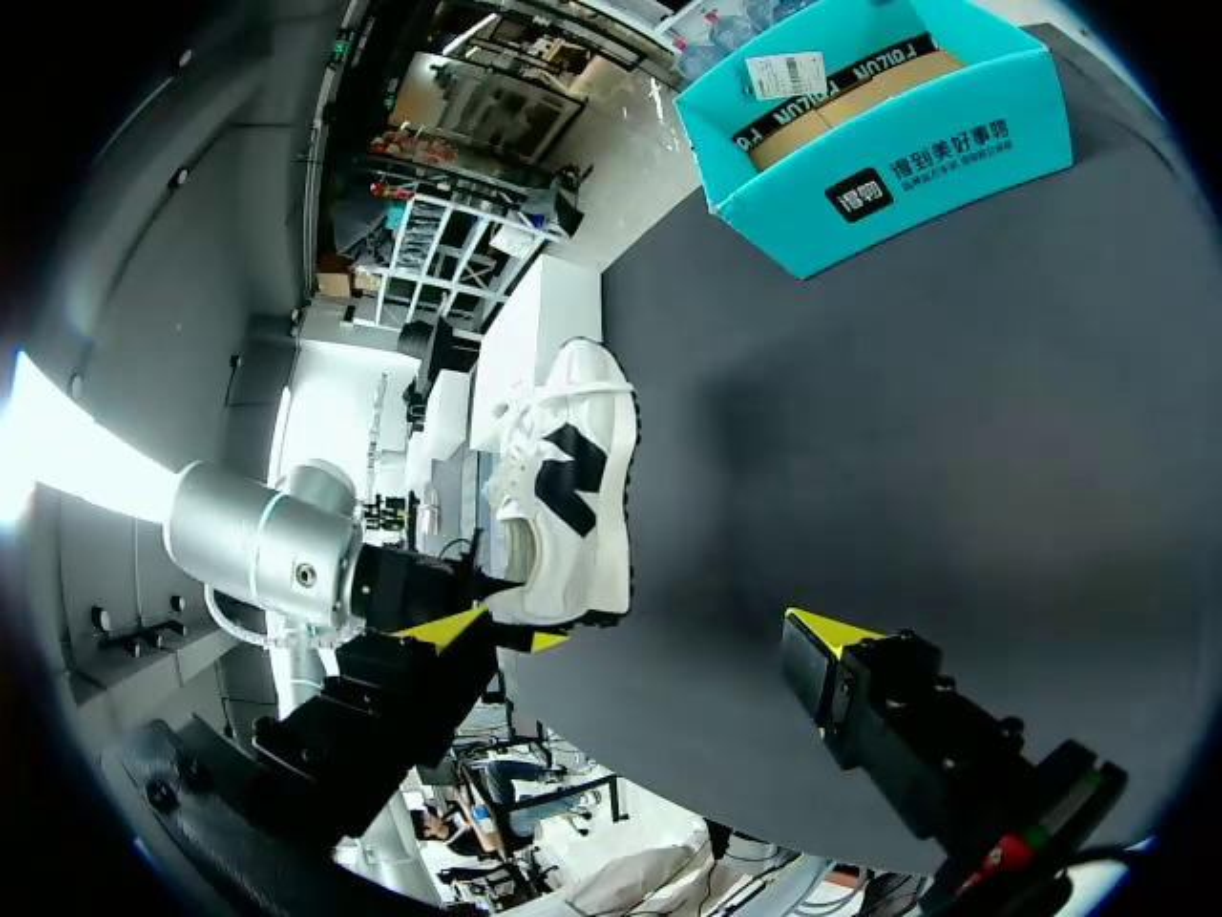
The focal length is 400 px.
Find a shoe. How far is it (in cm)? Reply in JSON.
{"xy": [558, 495], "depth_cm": 32.8}
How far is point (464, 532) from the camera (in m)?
1.438
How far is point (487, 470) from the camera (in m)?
1.282
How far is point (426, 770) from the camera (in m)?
1.521
